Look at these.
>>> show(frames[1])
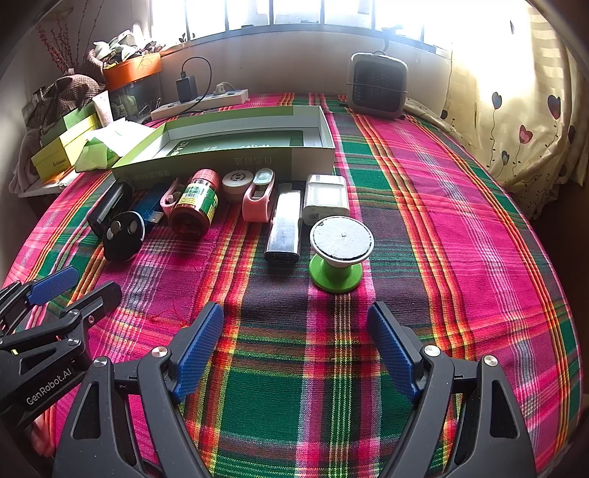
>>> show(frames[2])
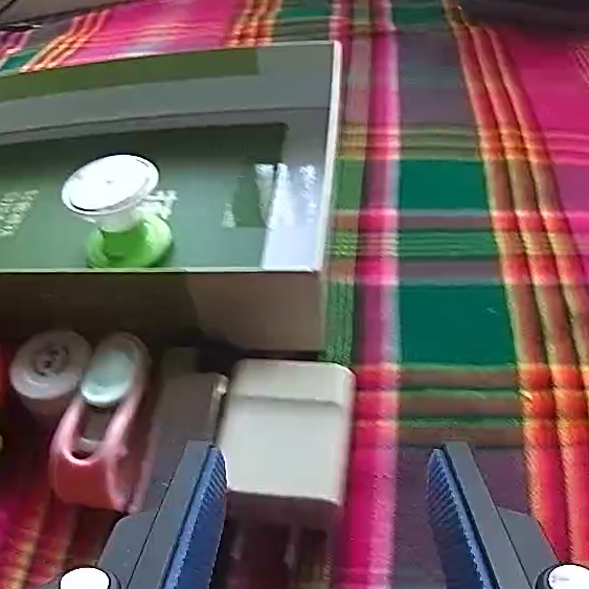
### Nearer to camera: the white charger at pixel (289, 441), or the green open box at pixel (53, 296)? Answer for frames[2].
Between the white charger at pixel (289, 441) and the green open box at pixel (53, 296), the one more in the foreground is the white charger.

